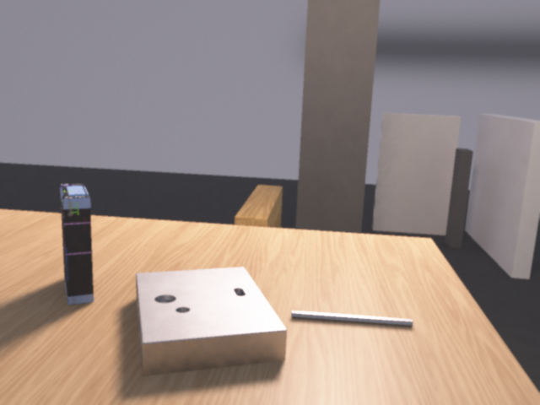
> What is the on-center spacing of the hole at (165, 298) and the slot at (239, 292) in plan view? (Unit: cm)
4
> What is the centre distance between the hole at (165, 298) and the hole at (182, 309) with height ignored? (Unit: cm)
2
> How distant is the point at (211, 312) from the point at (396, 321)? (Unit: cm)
11
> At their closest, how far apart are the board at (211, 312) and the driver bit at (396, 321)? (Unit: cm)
2
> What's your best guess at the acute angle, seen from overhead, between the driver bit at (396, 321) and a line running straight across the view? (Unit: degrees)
5
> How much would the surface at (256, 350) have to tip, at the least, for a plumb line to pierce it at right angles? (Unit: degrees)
90
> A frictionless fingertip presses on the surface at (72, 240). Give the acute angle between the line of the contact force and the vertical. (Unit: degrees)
90
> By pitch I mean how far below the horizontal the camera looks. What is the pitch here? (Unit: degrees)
12
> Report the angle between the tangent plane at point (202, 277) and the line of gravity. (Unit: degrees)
90
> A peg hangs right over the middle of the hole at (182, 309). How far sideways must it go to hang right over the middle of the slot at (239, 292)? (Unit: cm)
4
